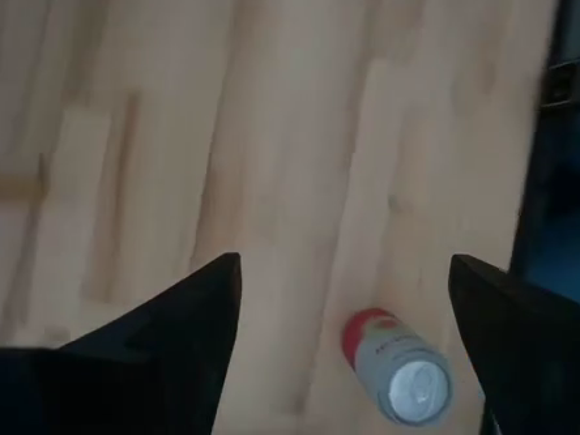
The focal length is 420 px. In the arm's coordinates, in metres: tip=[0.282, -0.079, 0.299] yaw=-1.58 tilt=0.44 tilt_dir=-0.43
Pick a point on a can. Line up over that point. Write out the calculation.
Can: at (402, 371)
Going straight down, the gripper lands at: (267, 240)
Error right in the picture ≈ 0.092 m
Error up in the picture ≈ -0.094 m
Picture right, in the arm's axes = (cos(yaw), sin(yaw)) = (cos(-1.58), sin(-1.58)) = (-0.009, -1.000)
Picture up, in the arm's axes = (-sin(yaw), cos(yaw)) = (1.000, -0.009)
Move = error right × picture right + error up × picture up = 0.092 × (-0.009, -1.000) + (-0.094) × (1.000, -0.009) = (-0.095, -0.091) m
Goal = tip + move = (0.282, -0.079) + (-0.095, -0.091) = (0.187, -0.170) m
Length of the move = √((-0.095)² + (-0.091)²) = 0.132 m
Lined up to begin with (within 0.02 m)? 0.132 ≥ 0.02, so no
